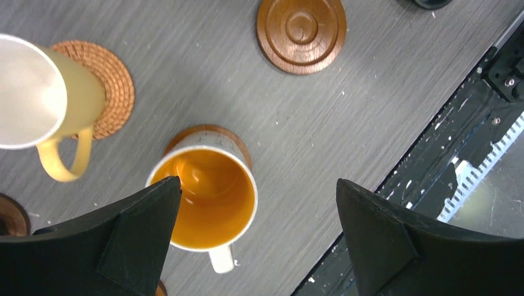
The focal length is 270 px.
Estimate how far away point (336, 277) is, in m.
0.391
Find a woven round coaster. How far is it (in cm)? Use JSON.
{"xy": [93, 57], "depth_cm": 28.7}
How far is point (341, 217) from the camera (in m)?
0.139
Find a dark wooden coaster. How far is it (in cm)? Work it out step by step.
Location: (301, 26)
Endpoints: (257, 37), (345, 37)
Apparent size = 345 - 257 = 88 px
Physical size: about 10.7 cm
Distance = focal length * physical size / apparent size = 270 * 10.7 / 88 = 32.8 cm
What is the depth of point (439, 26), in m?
0.352
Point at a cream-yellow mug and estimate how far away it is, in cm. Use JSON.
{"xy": [51, 90], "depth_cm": 27.4}
